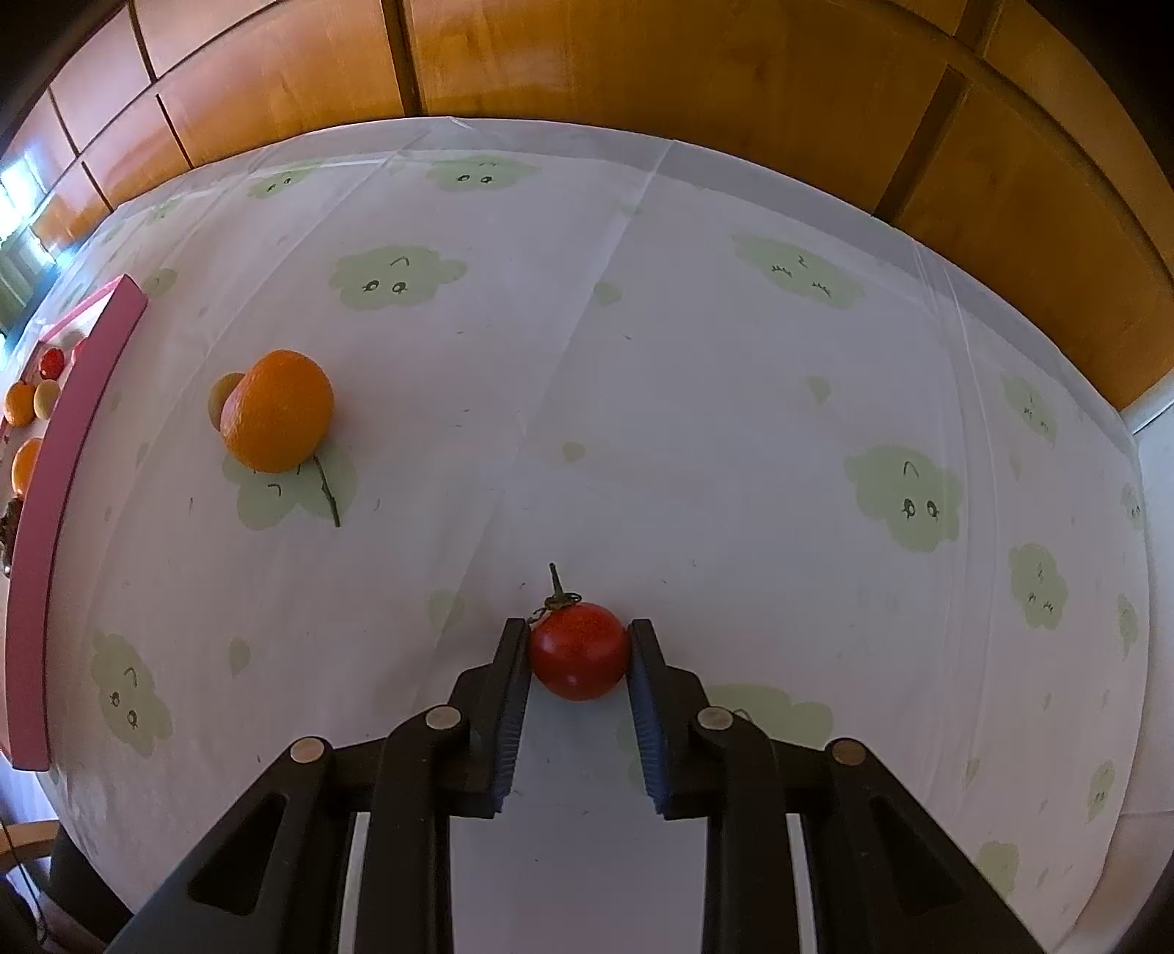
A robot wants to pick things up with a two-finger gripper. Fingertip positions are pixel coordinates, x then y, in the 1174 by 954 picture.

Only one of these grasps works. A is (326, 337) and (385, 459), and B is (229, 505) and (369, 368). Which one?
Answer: B

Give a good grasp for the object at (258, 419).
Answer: [[215, 521], [373, 341]]

